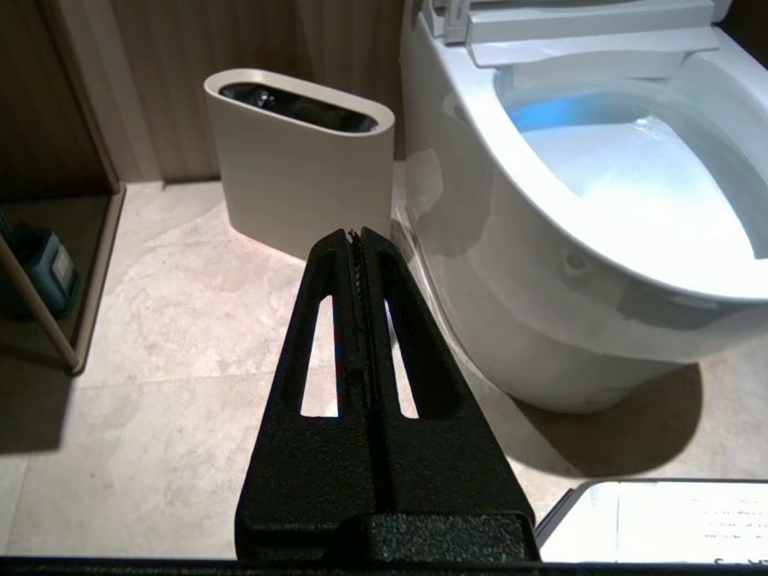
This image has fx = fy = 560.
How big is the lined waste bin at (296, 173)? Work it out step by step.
Actual size ~ 31.6 cm
Endpoints: (294, 255), (300, 80)
Size in pixels = sqrt((300 - 294)**2 + (255 - 80)**2) = 175 px
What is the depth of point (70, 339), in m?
0.965
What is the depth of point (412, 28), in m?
0.840
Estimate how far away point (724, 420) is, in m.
0.799
